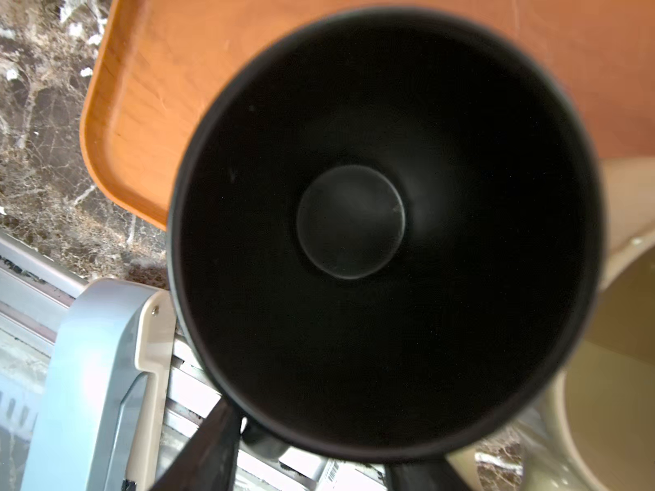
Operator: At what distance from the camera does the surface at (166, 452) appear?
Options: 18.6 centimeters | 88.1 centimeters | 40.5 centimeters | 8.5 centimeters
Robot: 18.6 centimeters
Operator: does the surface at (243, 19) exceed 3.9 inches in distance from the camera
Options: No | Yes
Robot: Yes
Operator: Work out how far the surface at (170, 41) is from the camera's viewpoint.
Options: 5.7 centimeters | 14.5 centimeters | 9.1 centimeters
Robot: 14.5 centimeters
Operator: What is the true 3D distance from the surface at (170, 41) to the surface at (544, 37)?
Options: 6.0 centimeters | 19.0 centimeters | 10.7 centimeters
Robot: 19.0 centimeters
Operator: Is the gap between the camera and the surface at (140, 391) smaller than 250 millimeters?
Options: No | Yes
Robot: Yes
